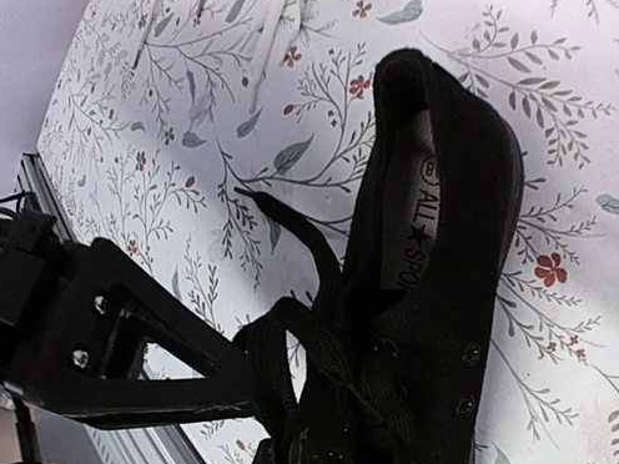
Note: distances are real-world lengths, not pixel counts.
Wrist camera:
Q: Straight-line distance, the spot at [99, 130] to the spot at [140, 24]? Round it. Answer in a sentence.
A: The estimated distance from the spot at [140, 24] to the spot at [99, 130] is 5 inches.
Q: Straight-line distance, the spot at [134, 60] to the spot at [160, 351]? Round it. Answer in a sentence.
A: The estimated distance from the spot at [160, 351] to the spot at [134, 60] is 11 inches.
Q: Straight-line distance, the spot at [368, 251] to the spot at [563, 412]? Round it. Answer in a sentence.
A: The estimated distance from the spot at [563, 412] to the spot at [368, 251] is 4 inches.
